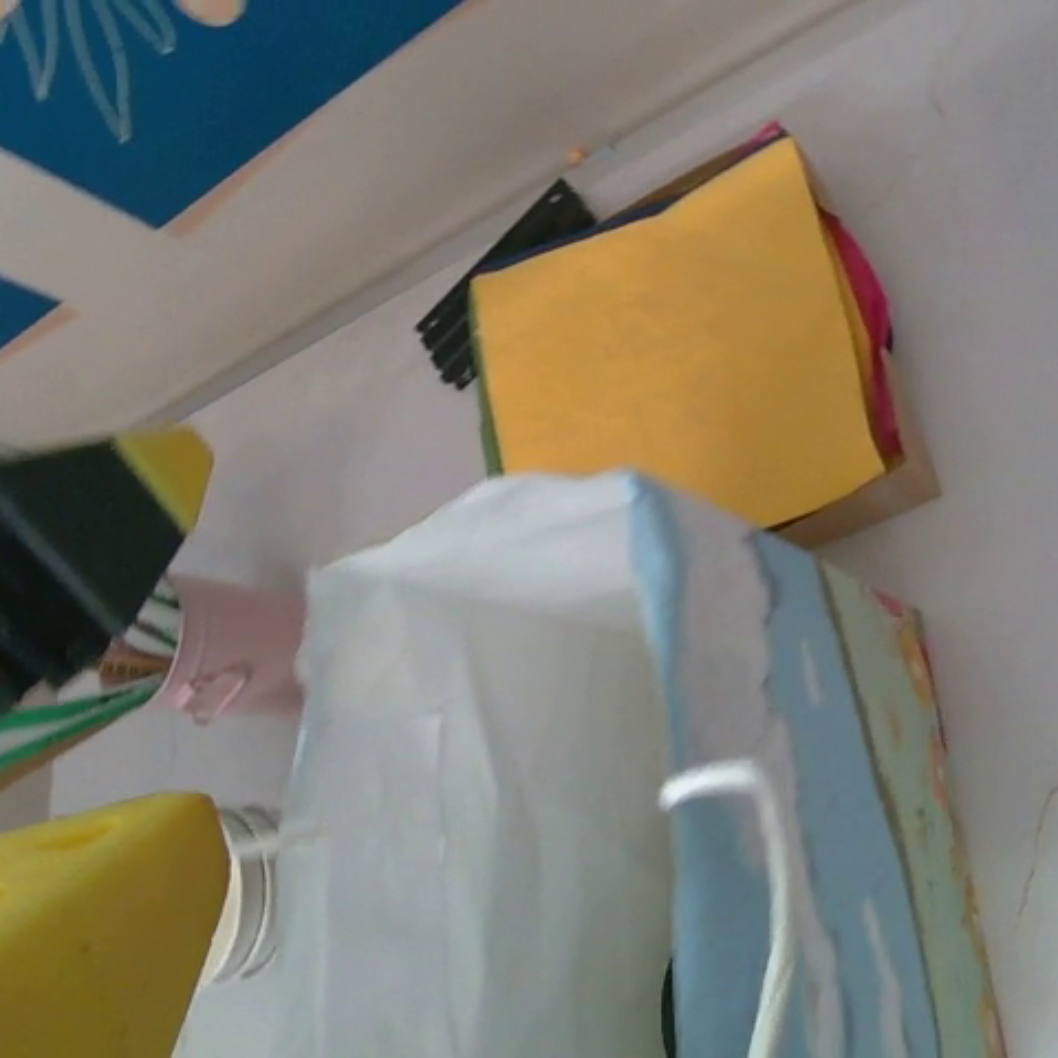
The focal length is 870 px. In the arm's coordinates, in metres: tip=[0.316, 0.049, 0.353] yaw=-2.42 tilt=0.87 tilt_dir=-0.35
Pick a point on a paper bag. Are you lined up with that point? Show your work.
Paper bag: at (492, 772)
Where the gripper would land, going straight down: (1032, 787)
Gap right in the image ≈ -0.150 m
Gap up in the image ≈ 0.005 m
Image right, in the arm's axes = (cos(yaw), sin(yaw)) = (cos(-2.42), sin(-2.42)) = (-0.751, -0.661)
Image up, in the arm's axes = (-sin(yaw), cos(yaw)) = (0.661, -0.751)
Move = gap right × image right + gap up × image up = -0.150 × (-0.751, -0.661) + 0.005 × (0.661, -0.751) = (0.116, 0.095) m
Target = tip + move = (0.316, 0.049) + (0.116, 0.095) = (0.432, 0.144) m
Length of the move = √(0.116² + 0.095²) = 0.150 m
Lined up (within 0.02 m)? 0.150 ≥ 0.02, so no
